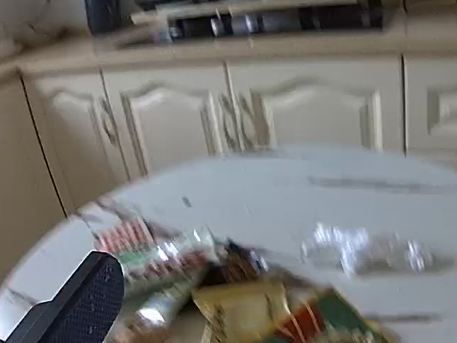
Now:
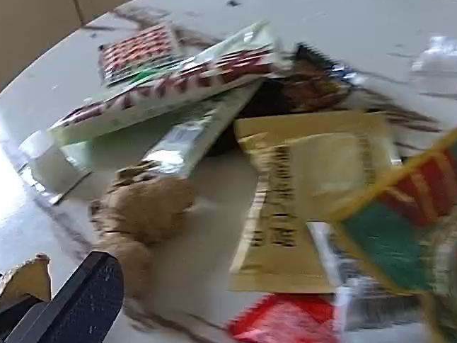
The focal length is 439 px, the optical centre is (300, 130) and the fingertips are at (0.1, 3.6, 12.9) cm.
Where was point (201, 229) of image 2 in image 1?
out of view
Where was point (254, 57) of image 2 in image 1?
[201, 253]
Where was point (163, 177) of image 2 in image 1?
[154, 327]
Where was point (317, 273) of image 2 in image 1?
out of view
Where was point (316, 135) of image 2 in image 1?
[240, 298]
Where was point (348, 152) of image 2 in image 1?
[258, 307]
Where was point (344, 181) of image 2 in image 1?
[255, 324]
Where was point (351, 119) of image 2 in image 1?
[261, 286]
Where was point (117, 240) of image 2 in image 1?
out of view
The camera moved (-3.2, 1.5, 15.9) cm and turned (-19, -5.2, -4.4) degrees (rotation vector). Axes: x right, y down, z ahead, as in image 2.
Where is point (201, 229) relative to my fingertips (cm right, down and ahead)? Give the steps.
Match in image 1: out of view, so can't triangulate
Estimated depth ≈ 20.0 cm
Right of the camera ≈ -4.7 cm
Down from the camera ≈ 4.7 cm
Offset = (right, down, depth) - fingertips = (-4.7, 4.7, 20.0) - (0.1, 3.6, 12.9) = (-4.8, 1.1, 7.1) cm
Between the fingers? no
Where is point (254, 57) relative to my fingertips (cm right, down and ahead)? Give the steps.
Match in image 1: (201, 253)
Lens distortion: too large to triangulate
Estimated depth ≈ 23.2 cm
Right of the camera = (x - centre x) * depth / focal length = (254 - 300) * 23.2 / 439 = -2.4 cm
Down from the camera = (y - centre y) * depth / focal length = (57 - 130) * 23.2 / 439 = -3.9 cm
Offset = (right, down, depth) - fingertips = (-2.4, -3.9, 23.2) - (0.1, 3.6, 12.9) = (-2.5, -7.5, 10.3) cm
Between the fingers? no
